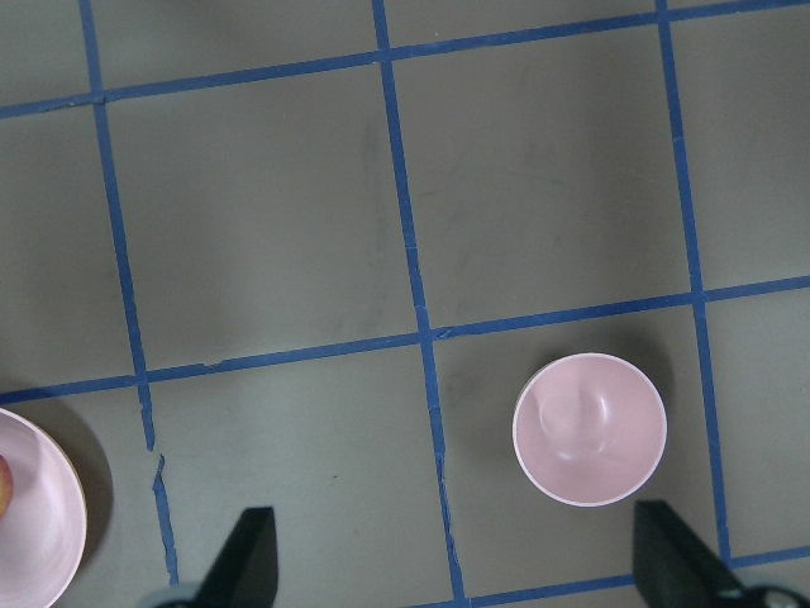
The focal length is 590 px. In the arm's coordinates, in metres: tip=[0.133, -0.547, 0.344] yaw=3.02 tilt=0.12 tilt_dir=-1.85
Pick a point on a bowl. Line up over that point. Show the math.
Bowl: pixel (589, 424)
Going straight down, the gripper lands at: (418, 379)
Gap right in the image ≈ 0.145 m
Gap up in the image ≈ -0.042 m
Image right, in the arm's axes = (cos(yaw), sin(yaw)) = (cos(3.02), sin(3.02)) = (-0.993, 0.121)
Image up, in the arm's axes = (-sin(yaw), cos(yaw)) = (-0.121, -0.993)
Move = gap right · image right + gap up · image up = 0.145 · (-0.993, 0.121) + (-0.042) · (-0.121, -0.993) = (-0.139, 0.059) m
New position = tip + move = (0.133, -0.547) + (-0.139, 0.059) = (-0.006, -0.488) m
Length of the move = √((-0.139)² + 0.059²) = 0.151 m
Lined up to begin with (within 0.02 m)? 0.151 ≥ 0.02, so no
